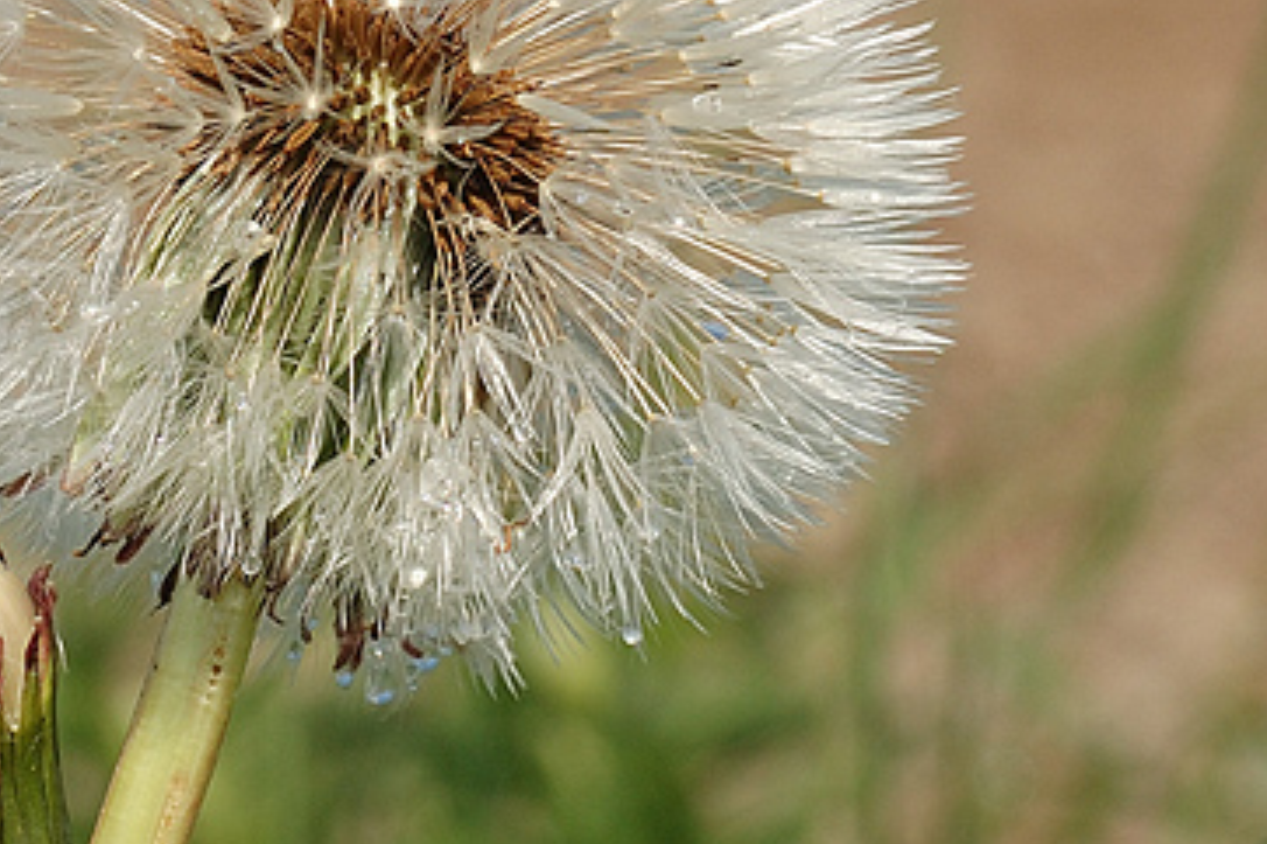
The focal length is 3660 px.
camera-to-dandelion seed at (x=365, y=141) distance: 5.3 inches
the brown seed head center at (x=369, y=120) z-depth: 5.3 inches
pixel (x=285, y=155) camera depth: 5.3 inches
